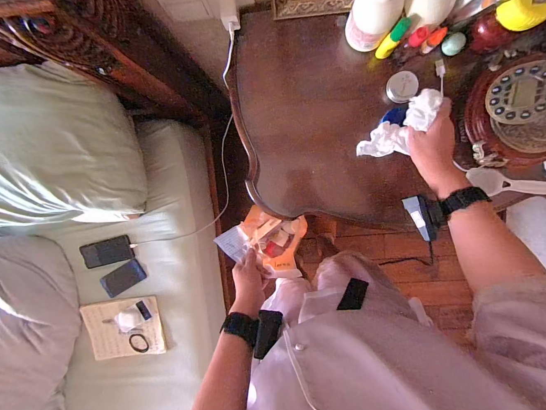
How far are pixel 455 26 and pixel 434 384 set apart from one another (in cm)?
53.6

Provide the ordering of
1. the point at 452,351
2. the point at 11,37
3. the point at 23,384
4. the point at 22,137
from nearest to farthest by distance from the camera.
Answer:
the point at 452,351 < the point at 11,37 < the point at 22,137 < the point at 23,384

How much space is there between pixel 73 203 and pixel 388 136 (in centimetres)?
67.2

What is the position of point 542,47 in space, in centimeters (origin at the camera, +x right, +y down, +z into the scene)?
(48.7, -28.3, 47.5)

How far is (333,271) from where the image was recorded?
1.933ft

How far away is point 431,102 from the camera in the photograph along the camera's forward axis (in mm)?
409

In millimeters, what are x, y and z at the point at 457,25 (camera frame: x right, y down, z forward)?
(310, -302, 443)

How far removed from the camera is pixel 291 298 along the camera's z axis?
1.884 feet

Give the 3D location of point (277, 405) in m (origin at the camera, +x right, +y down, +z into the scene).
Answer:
(0.004, 0.186, 0.240)

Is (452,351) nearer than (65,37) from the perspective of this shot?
Yes

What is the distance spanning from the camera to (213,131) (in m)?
0.891

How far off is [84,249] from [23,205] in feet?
0.855

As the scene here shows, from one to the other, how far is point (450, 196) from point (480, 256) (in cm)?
9.0

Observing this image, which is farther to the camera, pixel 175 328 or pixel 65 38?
pixel 175 328

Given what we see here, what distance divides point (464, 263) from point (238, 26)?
53.9 centimetres

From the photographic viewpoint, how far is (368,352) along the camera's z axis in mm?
262

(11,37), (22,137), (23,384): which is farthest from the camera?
(23,384)

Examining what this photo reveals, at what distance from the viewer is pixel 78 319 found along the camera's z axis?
0.791 meters

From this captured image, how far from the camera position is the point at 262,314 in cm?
44.0

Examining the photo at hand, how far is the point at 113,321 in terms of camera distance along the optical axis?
0.774 metres

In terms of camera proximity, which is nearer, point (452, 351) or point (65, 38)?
point (452, 351)

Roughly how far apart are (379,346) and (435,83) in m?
0.477

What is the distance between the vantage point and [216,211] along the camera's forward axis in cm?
90.8
